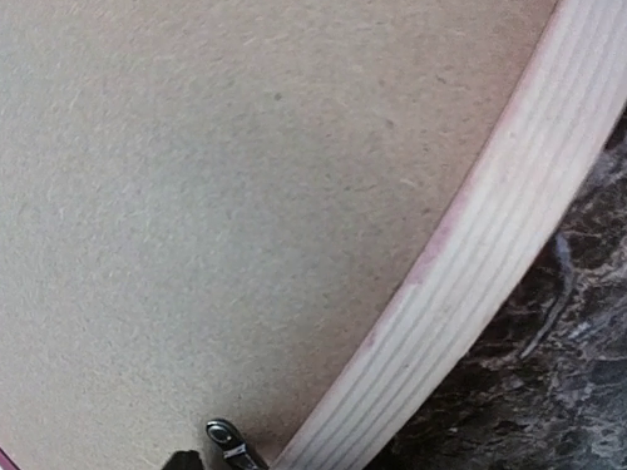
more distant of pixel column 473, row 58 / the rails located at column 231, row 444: the rails located at column 231, row 444
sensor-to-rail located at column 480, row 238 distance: 0.059 m
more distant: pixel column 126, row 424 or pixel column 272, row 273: pixel column 126, row 424
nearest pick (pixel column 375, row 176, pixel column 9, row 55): pixel column 375, row 176
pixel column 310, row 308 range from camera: 0.086 m
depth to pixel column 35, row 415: 0.131 m
